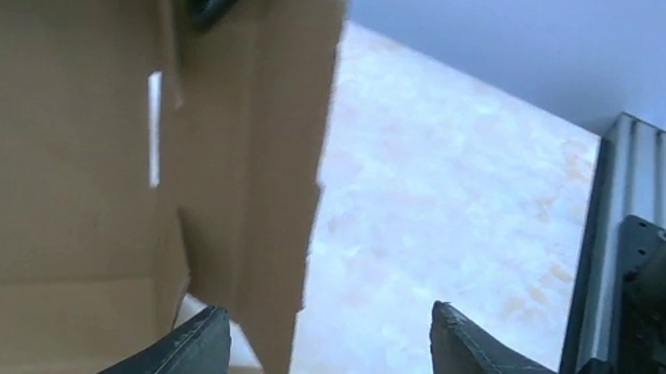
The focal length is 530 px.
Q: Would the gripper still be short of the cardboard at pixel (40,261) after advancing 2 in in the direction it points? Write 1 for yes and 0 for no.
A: 1
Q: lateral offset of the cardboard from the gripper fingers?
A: 6.1 in to the left.
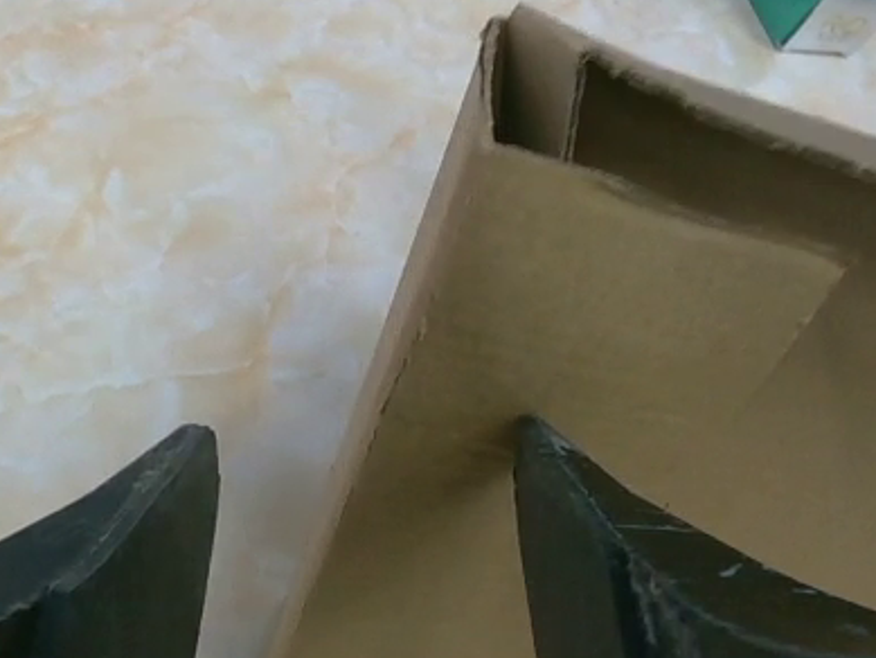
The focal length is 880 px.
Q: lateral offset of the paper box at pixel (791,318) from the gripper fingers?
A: 2.6 in to the right.
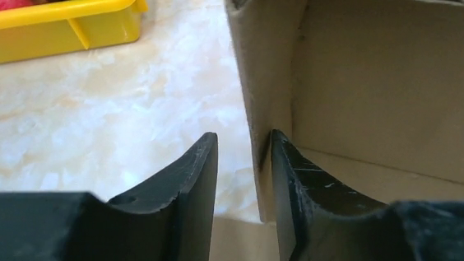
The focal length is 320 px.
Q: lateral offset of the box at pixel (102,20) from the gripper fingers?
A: 5.2 in to the left.
